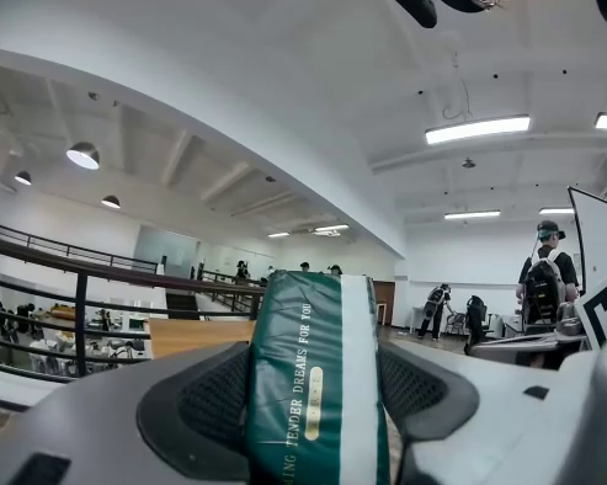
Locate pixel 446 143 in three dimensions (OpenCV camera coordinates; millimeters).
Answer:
(2333, -1684, 2406)

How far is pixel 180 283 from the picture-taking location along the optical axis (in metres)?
1.14

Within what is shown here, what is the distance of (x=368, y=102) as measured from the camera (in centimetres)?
227.0

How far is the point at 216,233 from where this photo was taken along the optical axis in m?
6.33

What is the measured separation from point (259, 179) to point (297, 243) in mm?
2808

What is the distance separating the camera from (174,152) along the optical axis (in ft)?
12.71

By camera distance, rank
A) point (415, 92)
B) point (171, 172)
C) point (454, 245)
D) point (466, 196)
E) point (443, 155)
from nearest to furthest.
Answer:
point (415, 92) → point (443, 155) → point (466, 196) → point (454, 245) → point (171, 172)

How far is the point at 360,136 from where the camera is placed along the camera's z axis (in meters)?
2.88

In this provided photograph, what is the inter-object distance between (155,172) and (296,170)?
17.722 feet

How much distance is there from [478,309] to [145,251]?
26.100 ft

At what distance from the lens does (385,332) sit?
4.29 meters

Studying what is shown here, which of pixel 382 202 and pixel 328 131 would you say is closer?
pixel 328 131

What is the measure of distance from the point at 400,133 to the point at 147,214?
689.1 centimetres

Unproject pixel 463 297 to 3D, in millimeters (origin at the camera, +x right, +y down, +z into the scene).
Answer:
(4120, 1374, 3720)

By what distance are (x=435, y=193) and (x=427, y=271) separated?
2133mm

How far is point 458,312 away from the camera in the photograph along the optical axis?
371.5cm

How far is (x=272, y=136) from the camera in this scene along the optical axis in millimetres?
1735

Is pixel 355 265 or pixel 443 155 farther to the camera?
pixel 355 265

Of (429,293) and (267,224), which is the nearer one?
(429,293)

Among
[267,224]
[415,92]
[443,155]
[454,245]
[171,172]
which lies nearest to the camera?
[415,92]

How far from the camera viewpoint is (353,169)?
2954 millimetres

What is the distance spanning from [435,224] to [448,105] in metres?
3.54

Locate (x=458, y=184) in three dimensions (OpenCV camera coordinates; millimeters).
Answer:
(3365, -1333, 3241)
